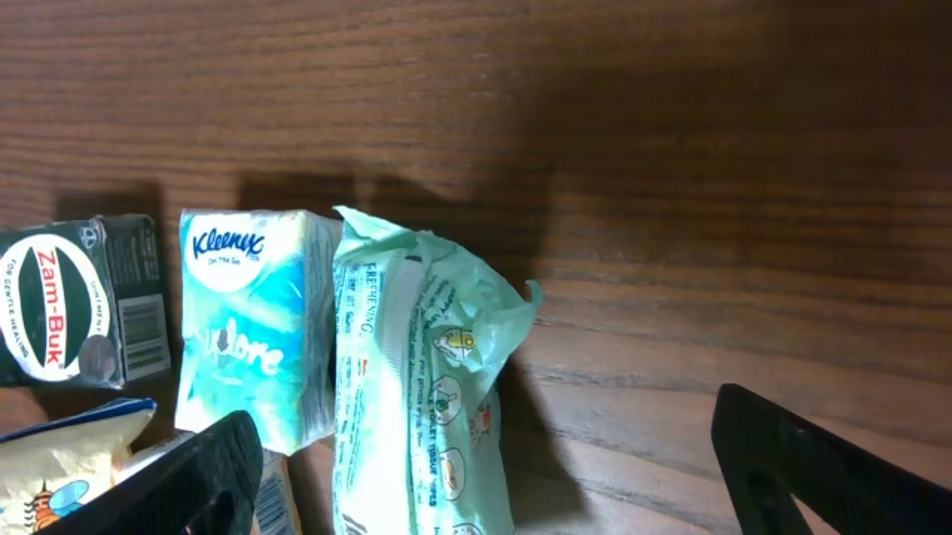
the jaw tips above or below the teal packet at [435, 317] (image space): below
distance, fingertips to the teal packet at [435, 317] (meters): 0.035
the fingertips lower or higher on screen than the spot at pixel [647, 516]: higher
